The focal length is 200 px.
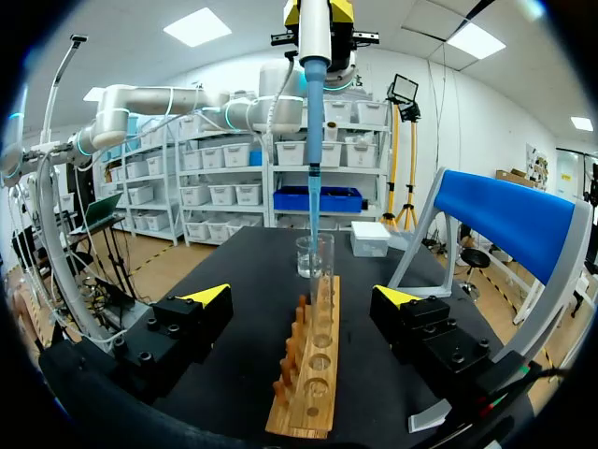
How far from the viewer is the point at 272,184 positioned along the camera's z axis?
191.1 cm

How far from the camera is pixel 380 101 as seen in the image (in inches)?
77.14

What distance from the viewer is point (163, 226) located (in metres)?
2.47

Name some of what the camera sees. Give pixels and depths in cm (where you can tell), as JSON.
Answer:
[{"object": "tube", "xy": [326, 253], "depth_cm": 14.8}, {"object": "pipette", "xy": [315, 38]}]

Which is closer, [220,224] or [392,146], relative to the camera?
[392,146]

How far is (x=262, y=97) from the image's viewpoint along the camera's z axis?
0.36 metres

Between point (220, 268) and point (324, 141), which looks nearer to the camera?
point (220, 268)

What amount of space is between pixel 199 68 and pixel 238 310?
131.90 inches

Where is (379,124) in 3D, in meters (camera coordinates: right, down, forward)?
(0.726, -0.900, 1.616)

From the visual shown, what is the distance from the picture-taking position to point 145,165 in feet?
7.11

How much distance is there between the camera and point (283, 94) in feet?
1.18

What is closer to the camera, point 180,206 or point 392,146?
point 392,146

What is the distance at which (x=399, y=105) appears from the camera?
1657 mm

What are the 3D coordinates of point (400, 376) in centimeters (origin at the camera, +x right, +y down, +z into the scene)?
(13.6, 21.9, 18.4)

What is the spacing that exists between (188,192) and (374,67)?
276.0cm

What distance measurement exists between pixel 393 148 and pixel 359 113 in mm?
457

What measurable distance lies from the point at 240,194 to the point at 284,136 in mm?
832

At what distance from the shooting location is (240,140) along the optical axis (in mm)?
2240
